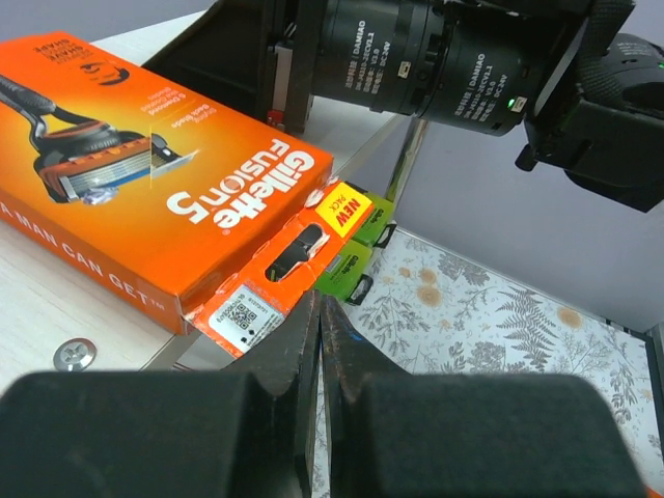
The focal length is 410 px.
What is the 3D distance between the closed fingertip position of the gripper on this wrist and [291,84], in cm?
10.3

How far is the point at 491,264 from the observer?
2.429 feet

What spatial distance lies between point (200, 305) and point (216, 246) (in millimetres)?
20

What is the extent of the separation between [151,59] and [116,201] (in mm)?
111

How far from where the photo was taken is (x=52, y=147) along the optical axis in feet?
0.50

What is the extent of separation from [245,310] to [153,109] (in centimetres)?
10.8

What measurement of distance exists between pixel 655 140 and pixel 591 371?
21.14 inches

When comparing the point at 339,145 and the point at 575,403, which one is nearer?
the point at 575,403

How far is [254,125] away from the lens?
18.6cm

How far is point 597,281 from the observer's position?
2.231ft

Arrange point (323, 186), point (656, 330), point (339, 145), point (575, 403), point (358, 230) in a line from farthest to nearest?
point (656, 330) → point (358, 230) → point (339, 145) → point (323, 186) → point (575, 403)

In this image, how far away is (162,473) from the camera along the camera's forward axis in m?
0.03

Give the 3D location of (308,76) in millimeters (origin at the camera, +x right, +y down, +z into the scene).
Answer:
(-7, -80, 183)

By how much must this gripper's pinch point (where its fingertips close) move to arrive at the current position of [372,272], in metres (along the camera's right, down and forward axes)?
(0.080, 0.013, 0.502)

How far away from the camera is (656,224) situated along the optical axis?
58.7 cm

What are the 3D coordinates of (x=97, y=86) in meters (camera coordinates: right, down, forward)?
(-0.104, -0.076, 0.185)

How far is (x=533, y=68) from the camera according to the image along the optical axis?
0.18 meters

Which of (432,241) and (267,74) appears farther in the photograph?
(432,241)

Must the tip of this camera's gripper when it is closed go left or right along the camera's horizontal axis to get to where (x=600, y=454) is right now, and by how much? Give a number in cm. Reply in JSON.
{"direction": "right", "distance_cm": 2.2}

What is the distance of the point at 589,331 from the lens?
2.114 ft

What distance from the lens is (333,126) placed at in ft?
0.80

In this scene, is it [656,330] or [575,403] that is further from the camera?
[656,330]

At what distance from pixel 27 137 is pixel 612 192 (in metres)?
0.26

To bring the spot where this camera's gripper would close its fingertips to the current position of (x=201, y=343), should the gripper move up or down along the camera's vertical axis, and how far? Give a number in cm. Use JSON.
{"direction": "down", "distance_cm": 8.1}

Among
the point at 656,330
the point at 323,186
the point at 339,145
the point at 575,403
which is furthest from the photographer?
the point at 656,330

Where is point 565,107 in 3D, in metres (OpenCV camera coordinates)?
(0.106, -0.063, 0.176)

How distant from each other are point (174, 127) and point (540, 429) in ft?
0.58
